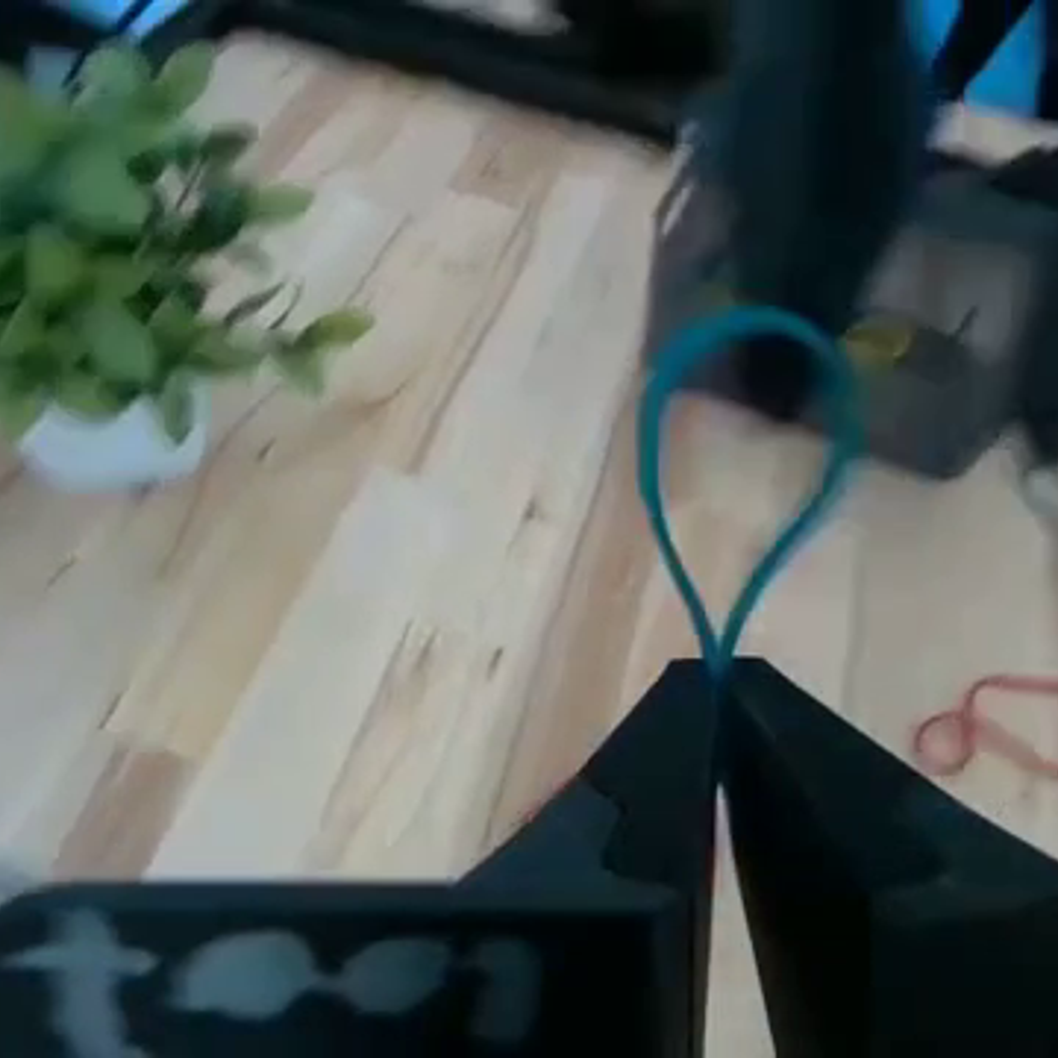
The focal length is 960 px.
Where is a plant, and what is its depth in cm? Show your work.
Position in the image: (19, 280)
Endpoints: (27, 88), (78, 417)
Apparent size = sqrt((78 - 27)^2 + (417 - 88)^2) = 333 px
Actual size: about 9.4 cm
Distance = focal length * actual size / apparent size = 960 * 9.4 / 333 = 27.1 cm
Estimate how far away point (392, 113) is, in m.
0.599
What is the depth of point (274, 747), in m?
0.334
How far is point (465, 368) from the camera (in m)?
0.468
